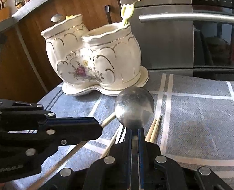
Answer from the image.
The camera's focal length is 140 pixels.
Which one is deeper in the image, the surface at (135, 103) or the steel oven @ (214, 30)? the steel oven @ (214, 30)
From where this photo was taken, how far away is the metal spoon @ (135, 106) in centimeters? ~13.5 centimeters
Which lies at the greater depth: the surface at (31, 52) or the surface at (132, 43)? the surface at (31, 52)
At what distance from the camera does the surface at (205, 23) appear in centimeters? ~29.7 centimeters
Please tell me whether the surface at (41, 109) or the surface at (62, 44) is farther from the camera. the surface at (62, 44)
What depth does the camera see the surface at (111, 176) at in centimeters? ~6.9 centimeters
